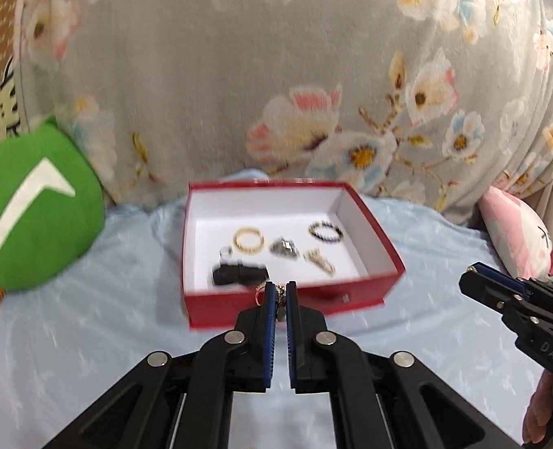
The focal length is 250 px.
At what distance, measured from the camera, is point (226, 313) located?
0.32 metres

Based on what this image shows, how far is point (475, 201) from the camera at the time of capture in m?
0.62

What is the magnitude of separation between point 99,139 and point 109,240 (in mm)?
201

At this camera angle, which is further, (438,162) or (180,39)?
(438,162)

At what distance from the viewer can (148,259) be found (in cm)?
40.7

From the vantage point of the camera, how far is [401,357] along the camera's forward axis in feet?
0.20

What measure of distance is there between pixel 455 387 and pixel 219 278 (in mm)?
432

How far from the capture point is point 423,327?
1.192 feet

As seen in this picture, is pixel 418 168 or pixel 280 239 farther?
pixel 418 168

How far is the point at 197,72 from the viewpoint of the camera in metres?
0.35

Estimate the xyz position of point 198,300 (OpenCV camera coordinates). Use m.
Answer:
(-0.095, 0.092, 0.286)

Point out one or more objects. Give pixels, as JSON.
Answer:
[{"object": "small trinket", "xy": [280, 299]}, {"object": "gold bangle", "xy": [248, 239]}]

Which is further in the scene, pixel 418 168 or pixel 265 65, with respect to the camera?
pixel 418 168

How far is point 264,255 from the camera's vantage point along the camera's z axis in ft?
1.51

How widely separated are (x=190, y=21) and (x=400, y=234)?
61.4 cm

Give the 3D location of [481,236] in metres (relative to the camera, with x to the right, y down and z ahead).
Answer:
(0.670, 0.041, 0.616)

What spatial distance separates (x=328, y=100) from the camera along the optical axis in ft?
1.40

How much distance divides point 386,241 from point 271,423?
0.33 m
